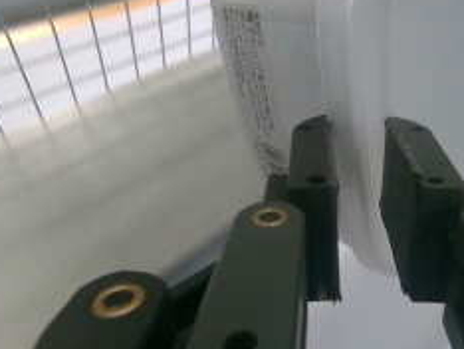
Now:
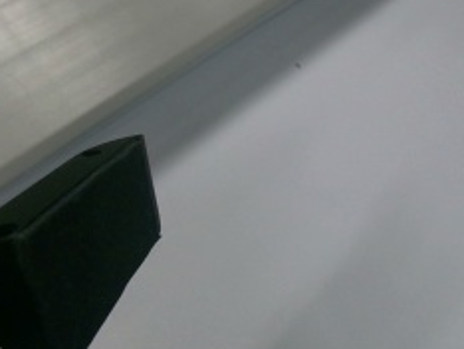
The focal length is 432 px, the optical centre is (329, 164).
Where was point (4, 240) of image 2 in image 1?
on the gripper
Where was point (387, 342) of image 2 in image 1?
out of view
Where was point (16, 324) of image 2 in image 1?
on the gripper
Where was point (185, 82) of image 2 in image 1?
[188, 269]
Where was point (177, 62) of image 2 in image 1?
[186, 255]
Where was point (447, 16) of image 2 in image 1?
hidden
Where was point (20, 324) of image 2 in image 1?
on the gripper
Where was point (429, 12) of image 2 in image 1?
hidden
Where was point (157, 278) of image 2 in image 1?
out of view
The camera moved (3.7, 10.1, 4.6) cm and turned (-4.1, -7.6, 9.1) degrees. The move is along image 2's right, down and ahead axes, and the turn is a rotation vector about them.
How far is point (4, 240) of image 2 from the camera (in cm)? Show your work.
Match in image 1: it moves with the camera, so can't triangulate
Estimated depth ≈ 5.8 cm
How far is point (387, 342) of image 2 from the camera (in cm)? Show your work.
Match in image 1: out of view, so can't triangulate
Estimated depth ≈ 15.3 cm
